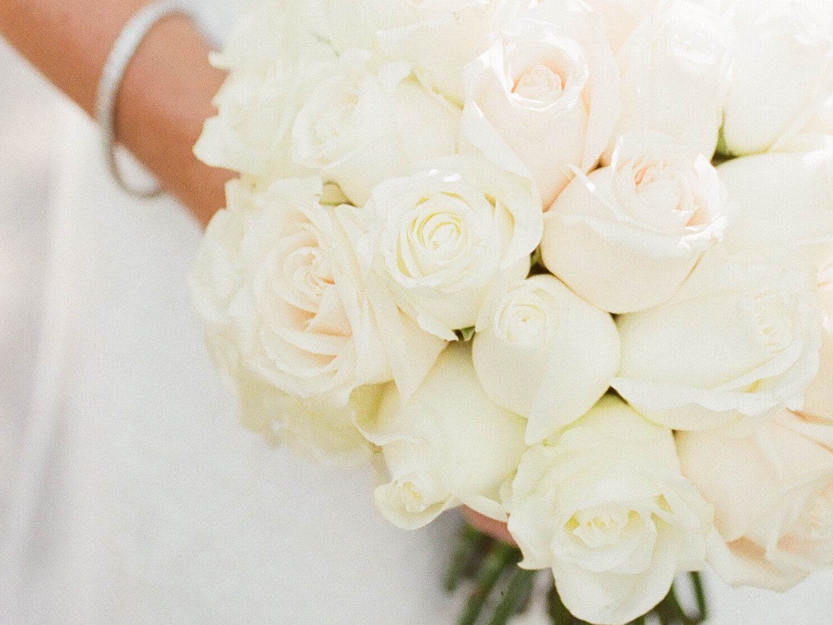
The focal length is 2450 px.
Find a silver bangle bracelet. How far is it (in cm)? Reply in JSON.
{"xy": [114, 85], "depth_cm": 88.9}
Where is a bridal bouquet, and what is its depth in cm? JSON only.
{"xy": [583, 252], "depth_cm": 75.3}
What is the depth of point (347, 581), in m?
0.967
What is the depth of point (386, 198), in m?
0.753
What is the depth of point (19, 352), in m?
1.081
